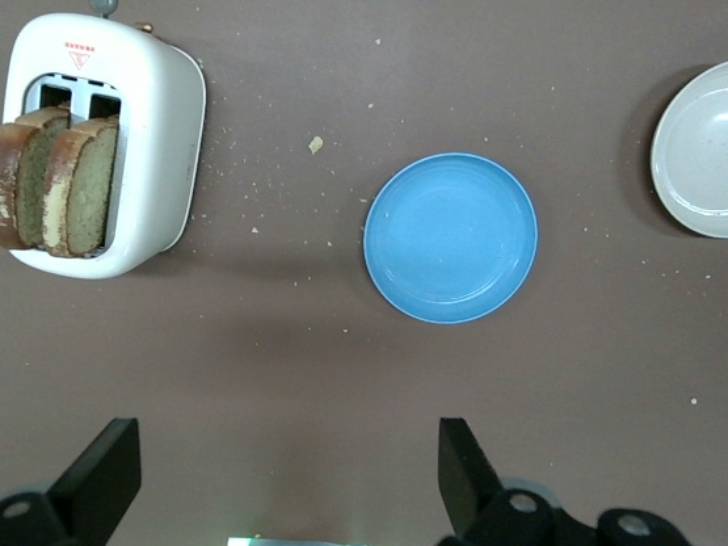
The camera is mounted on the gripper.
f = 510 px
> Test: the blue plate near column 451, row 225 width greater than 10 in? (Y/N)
N
